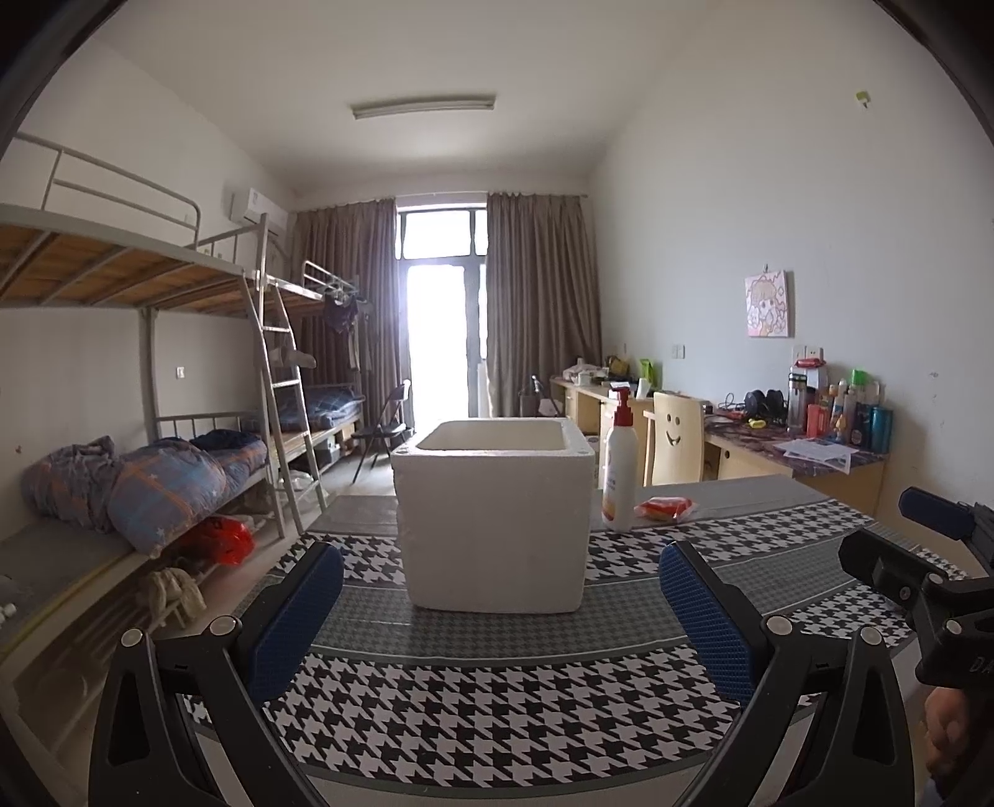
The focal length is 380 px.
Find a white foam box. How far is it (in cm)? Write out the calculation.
Location: (491, 494)
Opposite edges: (397, 515), (589, 515)
Apparent size = 589 - 397 = 192 px
Real size ≈ 16.6 cm
Distance from the camera = focal length · real size / apparent size = 380 · 16.6 / 192 = 32.9 cm
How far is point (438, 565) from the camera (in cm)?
33.3
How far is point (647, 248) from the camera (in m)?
2.57
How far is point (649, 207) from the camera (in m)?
2.39
